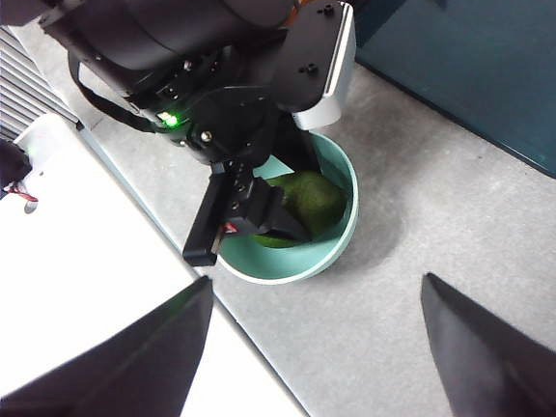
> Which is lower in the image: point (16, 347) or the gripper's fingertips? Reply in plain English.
Point (16, 347) is lower in the image.
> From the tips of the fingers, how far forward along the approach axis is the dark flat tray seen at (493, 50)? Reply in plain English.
Projected onto the approach axis, the distance from the fingertips to the dark flat tray seen at (493, 50) comes to 0.276 metres.
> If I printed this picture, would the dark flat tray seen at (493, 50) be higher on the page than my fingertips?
Yes.
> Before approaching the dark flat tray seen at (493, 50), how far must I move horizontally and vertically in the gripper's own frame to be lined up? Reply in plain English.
To center the dark flat tray seen at (493, 50) on the tool axis, the gripper moves 0.148 metres to the right and 0.044 metres up.
